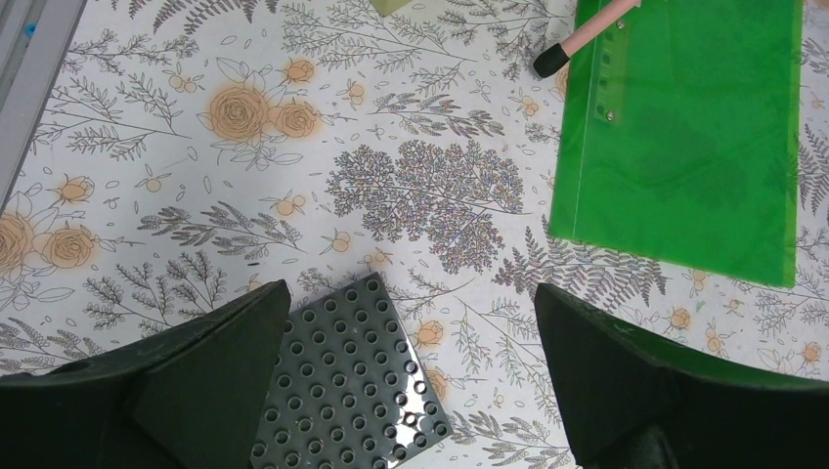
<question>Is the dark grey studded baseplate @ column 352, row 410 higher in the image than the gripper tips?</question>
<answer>No.</answer>
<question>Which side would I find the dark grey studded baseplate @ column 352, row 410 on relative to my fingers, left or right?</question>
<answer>Confirmed: left.</answer>
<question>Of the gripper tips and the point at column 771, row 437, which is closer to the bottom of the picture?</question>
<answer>The point at column 771, row 437 is nearer the bottom of the picture than the gripper tips.</answer>
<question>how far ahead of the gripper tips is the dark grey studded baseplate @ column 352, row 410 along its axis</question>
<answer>Still 0.5 inches.</answer>
